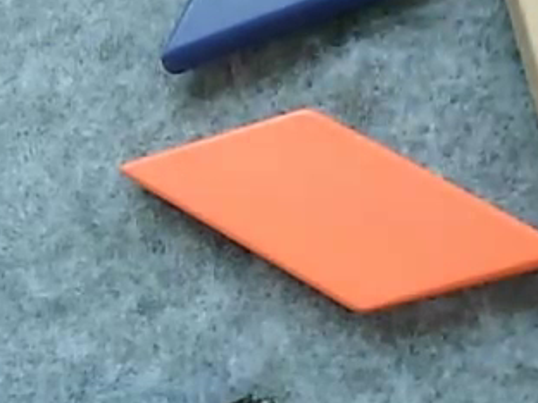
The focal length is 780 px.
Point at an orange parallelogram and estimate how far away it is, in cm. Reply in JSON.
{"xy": [295, 186], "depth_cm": 12.5}
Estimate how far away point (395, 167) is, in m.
0.123
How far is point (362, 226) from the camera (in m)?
0.123
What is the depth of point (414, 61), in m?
0.132
